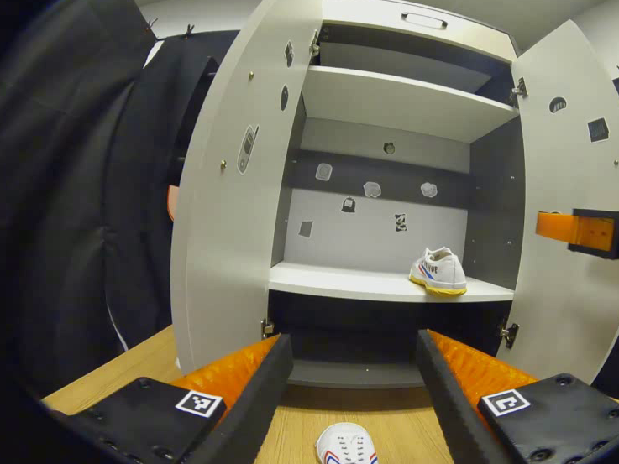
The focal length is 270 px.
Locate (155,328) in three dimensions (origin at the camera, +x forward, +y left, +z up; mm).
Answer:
(941, 669, -467)

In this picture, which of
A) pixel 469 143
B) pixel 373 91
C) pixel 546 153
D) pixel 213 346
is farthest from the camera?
pixel 469 143

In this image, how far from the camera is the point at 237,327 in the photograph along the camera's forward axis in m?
0.274

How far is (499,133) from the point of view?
0.473m

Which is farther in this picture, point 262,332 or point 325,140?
point 325,140

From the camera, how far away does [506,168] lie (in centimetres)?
45.4

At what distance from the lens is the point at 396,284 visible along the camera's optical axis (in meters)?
0.490

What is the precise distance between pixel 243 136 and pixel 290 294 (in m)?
0.554

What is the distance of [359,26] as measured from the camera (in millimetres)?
421

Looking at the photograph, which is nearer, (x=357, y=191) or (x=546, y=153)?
(x=546, y=153)

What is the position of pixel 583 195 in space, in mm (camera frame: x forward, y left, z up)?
(233, -392, 52)

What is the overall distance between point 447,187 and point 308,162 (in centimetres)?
37.8

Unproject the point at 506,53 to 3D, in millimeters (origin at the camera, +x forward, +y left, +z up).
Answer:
(363, -445, 481)

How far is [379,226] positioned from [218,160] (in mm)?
539

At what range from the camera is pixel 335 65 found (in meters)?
0.599

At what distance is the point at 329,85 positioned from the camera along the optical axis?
18.71 inches

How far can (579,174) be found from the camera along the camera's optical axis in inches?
9.40

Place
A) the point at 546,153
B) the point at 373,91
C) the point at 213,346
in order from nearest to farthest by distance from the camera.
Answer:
the point at 213,346
the point at 546,153
the point at 373,91

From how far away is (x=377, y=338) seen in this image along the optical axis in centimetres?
66.6

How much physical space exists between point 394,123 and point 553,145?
0.403 meters

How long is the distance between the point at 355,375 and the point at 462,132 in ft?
2.318

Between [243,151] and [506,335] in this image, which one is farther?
[506,335]

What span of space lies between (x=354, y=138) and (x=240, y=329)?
0.573 metres
